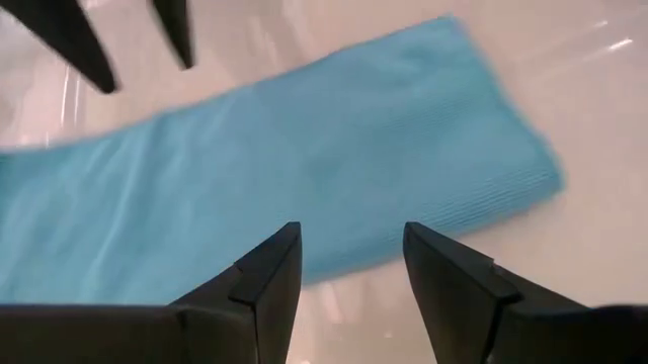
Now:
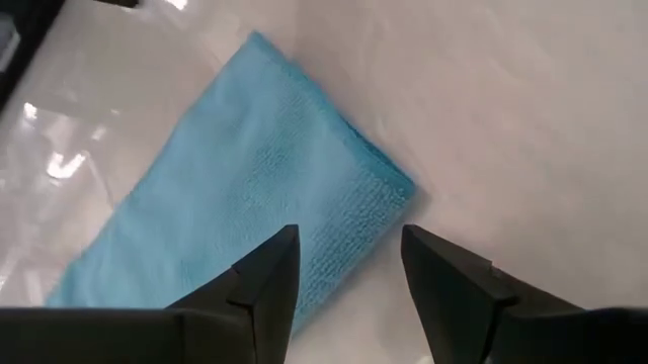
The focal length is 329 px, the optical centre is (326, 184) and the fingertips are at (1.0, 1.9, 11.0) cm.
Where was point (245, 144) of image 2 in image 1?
[407, 101]
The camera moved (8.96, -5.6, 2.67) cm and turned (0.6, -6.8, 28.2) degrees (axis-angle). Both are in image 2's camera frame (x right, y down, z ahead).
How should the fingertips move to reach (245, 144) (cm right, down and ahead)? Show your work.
Match in image 1: (407, 101)
Lens distortion: small
Corrected for the turn = (407, 101) rotated by (-0.6, 6.8, -28.2) degrees = (398, 64)
Shift in x = 398 − 245 = 153 px
Pixels from centre = 398 − 326 = 72 px
Depth = (focal length × move right − pixels from centre × move ahead) ÷ shift = (329 × 8.96 − 72 × 2.67) ÷ 153 = (2947.84 − 192.24) ÷ 153 = 2755.6 ÷ 153 = 18.0 cm
Right of the camera = (x − centre x) × depth ÷ focal length = (245 − 326) × 18.0 ÷ 329 = -4.4 cm
Down from the camera = (y − centre y) × depth ÷ focal length = (144 − 184) × 18.0 ÷ 329 = -2.2 cm
Offset = (right, down, depth) − fingertips = (-4.4, -2.2, 18.0) − (1.0, 1.9, 11.0) = (-5.4, -4.1, 7.0) cm
Would closing now pinch that exact spot? no
